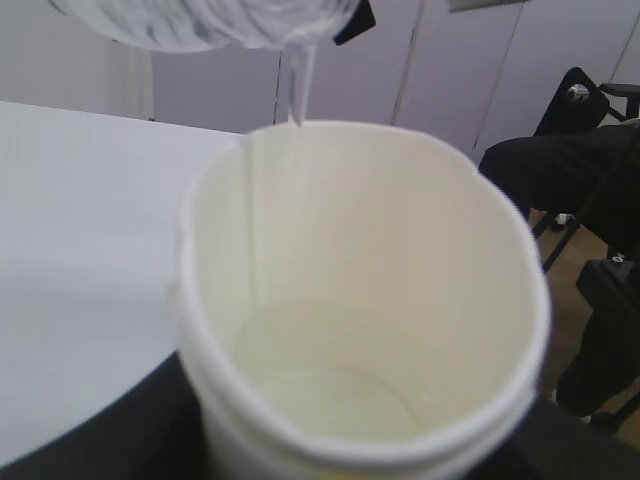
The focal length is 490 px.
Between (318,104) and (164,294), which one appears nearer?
(164,294)

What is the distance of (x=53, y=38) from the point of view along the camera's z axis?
35.66 inches

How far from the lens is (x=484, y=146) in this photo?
186.3 cm

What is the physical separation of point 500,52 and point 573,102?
436mm

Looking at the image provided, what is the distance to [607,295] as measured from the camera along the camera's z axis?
1.029ft

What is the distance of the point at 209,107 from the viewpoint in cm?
154.0

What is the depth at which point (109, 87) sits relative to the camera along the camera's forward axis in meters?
1.171

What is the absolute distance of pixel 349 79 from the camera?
159.4cm

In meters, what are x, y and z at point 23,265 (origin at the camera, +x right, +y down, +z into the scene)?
(-0.182, 0.026, 0.305)

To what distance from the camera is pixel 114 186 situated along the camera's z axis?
40.5 cm

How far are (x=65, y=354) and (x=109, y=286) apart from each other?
56mm

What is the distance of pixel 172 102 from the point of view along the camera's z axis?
1.510m

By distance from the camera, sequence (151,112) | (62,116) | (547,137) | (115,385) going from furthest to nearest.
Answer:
(151,112)
(547,137)
(62,116)
(115,385)

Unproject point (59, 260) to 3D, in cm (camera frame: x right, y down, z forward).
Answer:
(-16.5, 2.3, 31.4)

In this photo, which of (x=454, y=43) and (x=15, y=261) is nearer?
(x=15, y=261)

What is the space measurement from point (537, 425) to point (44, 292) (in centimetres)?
28.8

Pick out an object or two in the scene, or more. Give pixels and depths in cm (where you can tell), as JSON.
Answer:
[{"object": "bottle", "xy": [200, 19]}, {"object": "dark chair", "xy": [589, 110], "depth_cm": 137.0}, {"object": "paper cup", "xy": [371, 291]}]

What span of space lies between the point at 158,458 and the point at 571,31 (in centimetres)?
197.1
